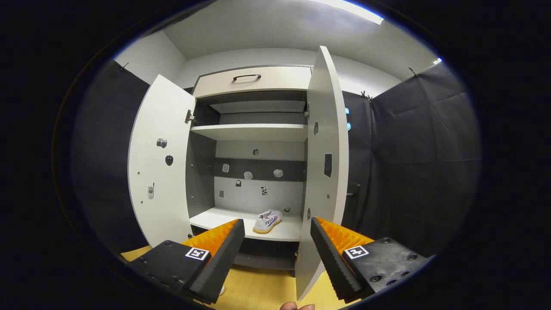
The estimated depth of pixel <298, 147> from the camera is 73.1 cm.
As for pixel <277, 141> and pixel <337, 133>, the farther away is pixel <277, 141>.
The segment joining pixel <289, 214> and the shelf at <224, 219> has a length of 33.9 cm.
